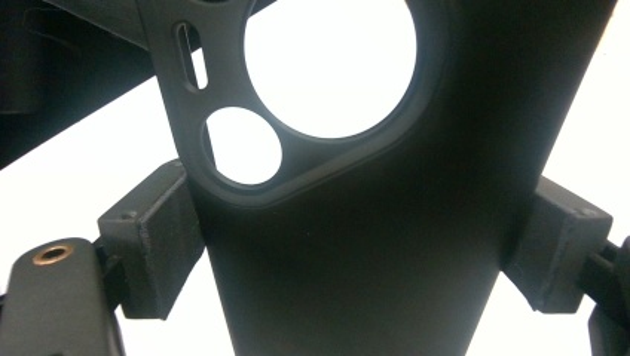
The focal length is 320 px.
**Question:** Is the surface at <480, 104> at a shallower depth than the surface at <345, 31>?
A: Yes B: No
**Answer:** A

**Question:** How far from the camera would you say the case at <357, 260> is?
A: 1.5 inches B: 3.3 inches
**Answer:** B

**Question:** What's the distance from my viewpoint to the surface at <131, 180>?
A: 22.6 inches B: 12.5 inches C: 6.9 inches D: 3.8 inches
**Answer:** B

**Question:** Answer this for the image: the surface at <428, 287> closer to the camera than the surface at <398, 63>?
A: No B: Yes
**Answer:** B

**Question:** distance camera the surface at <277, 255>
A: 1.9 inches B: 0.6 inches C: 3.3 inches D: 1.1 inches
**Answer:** C

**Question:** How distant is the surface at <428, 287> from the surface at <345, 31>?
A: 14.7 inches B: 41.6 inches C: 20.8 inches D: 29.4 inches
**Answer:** A

